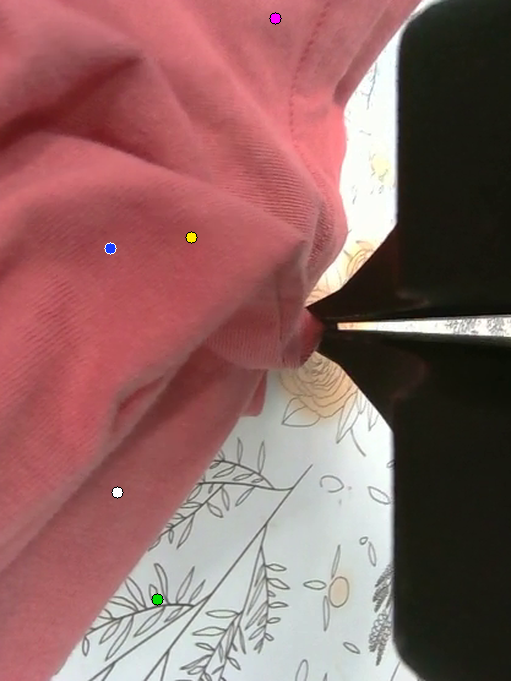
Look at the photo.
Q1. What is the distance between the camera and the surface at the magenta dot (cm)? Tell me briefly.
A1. 10 centimetres or so.

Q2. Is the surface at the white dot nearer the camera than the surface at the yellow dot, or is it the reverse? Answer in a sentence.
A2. I'd say the surface at the yellow dot.

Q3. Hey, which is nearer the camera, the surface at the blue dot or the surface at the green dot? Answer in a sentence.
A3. That would be the surface at the blue dot.

